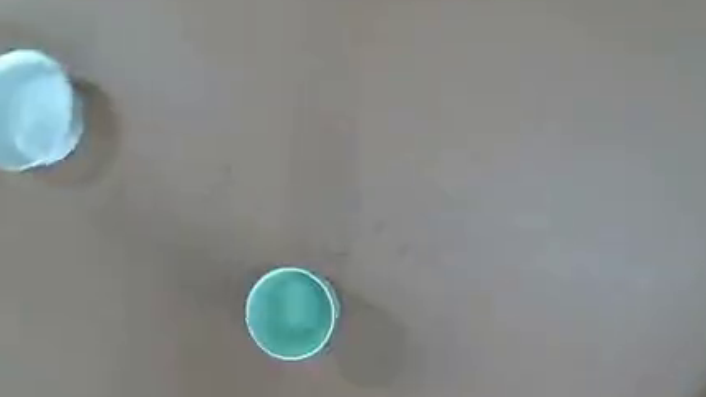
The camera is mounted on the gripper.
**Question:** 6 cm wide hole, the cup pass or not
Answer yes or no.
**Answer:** No.

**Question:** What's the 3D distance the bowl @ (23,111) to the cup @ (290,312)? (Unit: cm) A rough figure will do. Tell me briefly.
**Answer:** Estimated: 36 cm.

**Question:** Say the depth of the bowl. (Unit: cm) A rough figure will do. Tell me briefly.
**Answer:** Around 67 cm.

